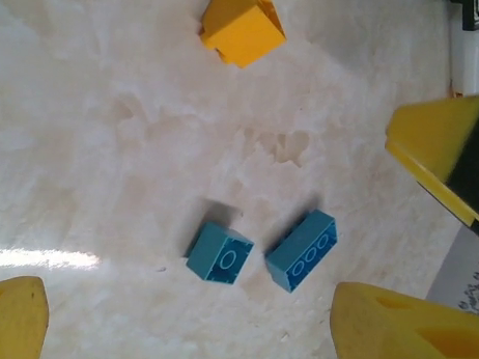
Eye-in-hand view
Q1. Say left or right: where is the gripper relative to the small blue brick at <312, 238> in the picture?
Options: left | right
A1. left

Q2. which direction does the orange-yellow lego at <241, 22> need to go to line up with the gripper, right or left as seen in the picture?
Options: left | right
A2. left

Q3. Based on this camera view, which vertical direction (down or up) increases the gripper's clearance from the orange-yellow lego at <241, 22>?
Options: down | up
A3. down

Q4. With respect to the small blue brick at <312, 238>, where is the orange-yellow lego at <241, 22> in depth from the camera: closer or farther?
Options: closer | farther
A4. closer

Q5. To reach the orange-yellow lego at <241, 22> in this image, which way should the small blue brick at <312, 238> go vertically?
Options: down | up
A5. up

